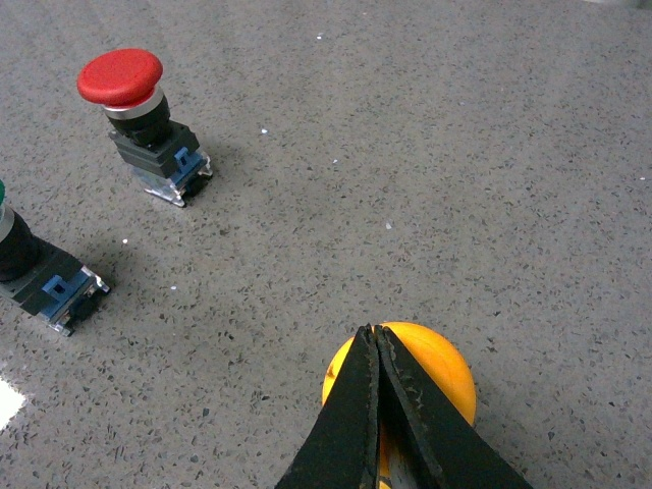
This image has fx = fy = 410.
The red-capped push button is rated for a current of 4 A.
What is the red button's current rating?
4 A
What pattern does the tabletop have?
It is covered in fine light and dark speckles.
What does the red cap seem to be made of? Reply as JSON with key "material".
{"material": "plastic"}
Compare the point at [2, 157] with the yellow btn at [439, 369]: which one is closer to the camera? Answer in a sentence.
The yellow btn at [439, 369] is in front.
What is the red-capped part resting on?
A grey speckled surface
